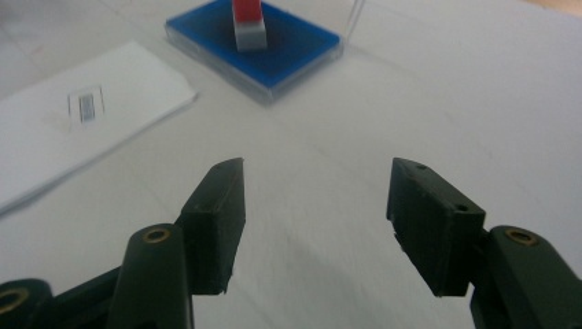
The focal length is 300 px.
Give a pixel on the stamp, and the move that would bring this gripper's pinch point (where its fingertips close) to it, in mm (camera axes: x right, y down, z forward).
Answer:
[247, 26], offset (-42, -112, 116)

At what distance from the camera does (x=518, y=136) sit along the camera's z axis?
0.660 ft

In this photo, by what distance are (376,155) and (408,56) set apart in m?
0.12

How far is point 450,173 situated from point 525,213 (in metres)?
0.04

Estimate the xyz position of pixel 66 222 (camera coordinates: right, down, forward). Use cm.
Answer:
(-12.5, 3.3, 16.5)

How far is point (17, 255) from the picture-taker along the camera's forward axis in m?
0.15

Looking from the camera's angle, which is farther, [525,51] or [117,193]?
[525,51]

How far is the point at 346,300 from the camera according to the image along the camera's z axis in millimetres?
141

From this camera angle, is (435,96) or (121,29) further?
(121,29)

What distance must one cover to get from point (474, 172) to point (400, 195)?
0.400 feet

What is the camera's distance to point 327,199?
173mm

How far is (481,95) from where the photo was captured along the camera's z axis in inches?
8.88

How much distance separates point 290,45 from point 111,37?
175 mm

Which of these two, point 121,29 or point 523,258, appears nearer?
point 523,258

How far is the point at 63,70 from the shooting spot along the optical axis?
249 mm

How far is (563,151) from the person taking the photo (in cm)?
19.4

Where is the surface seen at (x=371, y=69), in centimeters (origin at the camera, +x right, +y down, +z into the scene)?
(6.6, -7.8, 24.5)

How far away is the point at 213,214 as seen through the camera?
6.9 cm
